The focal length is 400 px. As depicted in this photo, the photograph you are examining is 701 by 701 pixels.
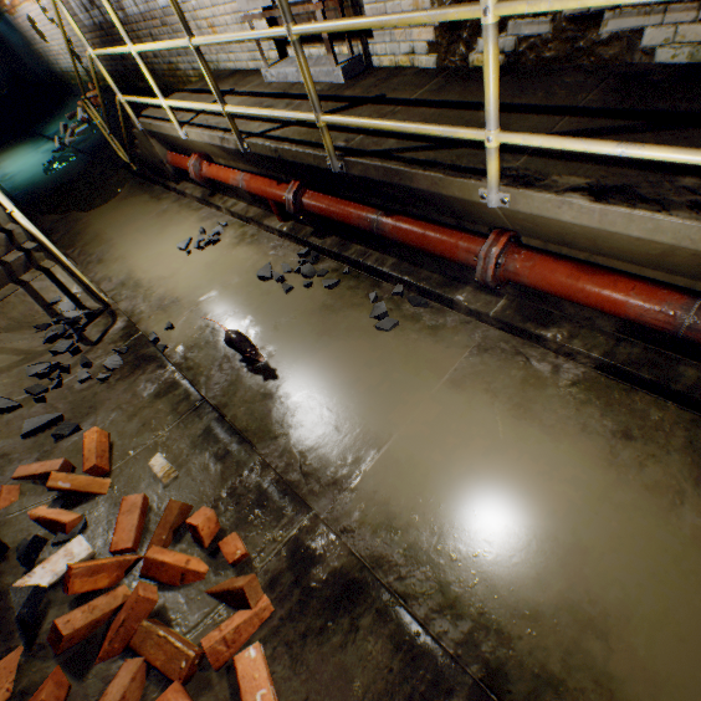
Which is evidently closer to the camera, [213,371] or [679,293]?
[679,293]

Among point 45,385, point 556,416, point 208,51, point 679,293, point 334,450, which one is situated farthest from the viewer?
point 208,51

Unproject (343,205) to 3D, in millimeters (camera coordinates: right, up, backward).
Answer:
(-51, 1171, -3246)

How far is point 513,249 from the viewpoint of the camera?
7.67 feet

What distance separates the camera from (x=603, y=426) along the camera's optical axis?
2076 millimetres

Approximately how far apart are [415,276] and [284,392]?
4.35ft

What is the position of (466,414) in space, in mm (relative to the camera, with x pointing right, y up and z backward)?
(695, -383, -2350)

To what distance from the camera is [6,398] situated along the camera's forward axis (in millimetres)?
3144

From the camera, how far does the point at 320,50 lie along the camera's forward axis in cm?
408

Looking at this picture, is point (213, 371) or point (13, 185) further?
point (13, 185)

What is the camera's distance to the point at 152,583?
2.01 metres

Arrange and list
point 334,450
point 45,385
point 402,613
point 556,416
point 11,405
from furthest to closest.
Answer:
1. point 45,385
2. point 11,405
3. point 334,450
4. point 556,416
5. point 402,613

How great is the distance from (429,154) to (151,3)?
5.84m

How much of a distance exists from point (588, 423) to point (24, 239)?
5553 mm

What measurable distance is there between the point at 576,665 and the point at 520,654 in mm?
205

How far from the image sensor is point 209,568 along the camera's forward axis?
80.0 inches

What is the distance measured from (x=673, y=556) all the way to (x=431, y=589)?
104cm

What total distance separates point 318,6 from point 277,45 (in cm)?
125

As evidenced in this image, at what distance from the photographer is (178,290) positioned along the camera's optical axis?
4.18 m

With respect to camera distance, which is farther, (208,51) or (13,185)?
(13,185)

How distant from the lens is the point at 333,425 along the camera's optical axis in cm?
257

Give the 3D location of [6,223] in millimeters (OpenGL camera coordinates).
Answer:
(-3739, 1384, -4436)

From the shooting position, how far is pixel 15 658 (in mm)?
1703
